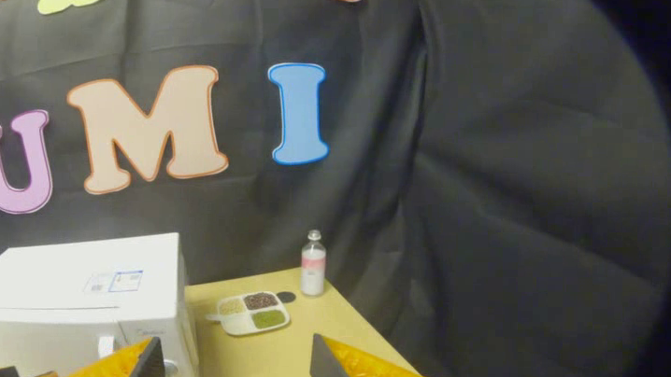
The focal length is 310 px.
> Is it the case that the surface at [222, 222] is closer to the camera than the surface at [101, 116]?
No.
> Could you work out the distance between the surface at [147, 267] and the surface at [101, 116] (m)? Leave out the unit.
0.434
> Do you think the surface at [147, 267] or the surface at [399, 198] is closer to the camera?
surface at [147, 267]
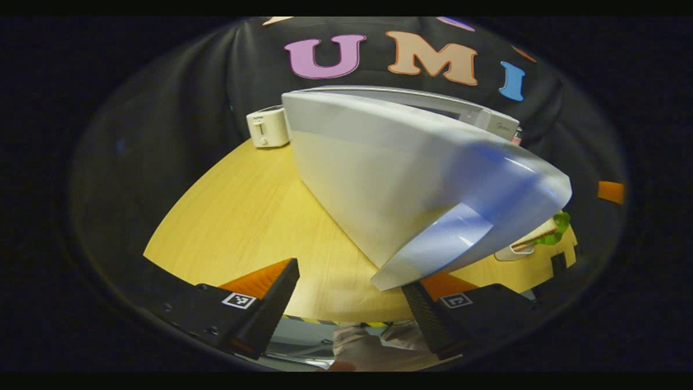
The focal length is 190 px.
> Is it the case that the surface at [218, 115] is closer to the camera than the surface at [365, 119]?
No.
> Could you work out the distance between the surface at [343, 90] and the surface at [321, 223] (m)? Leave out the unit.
0.262
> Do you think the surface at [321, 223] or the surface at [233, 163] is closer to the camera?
surface at [321, 223]
